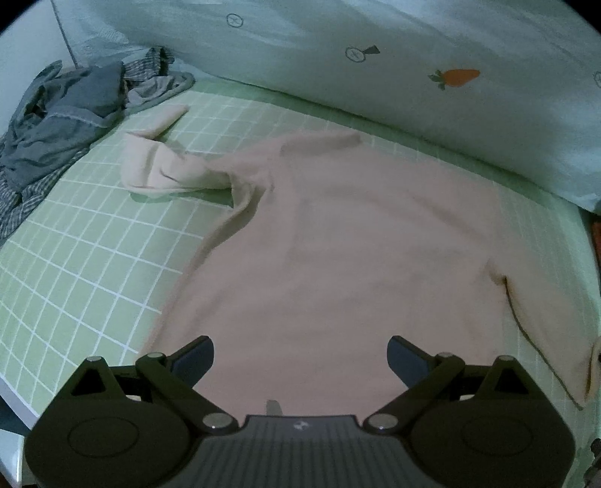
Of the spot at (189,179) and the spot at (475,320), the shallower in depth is the spot at (475,320).
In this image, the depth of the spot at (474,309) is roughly 26.3cm.
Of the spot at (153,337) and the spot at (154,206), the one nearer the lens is the spot at (153,337).
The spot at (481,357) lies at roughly 23.9cm from the camera.
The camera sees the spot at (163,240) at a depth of 29.1cm.
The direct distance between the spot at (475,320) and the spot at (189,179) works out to 37.3cm.
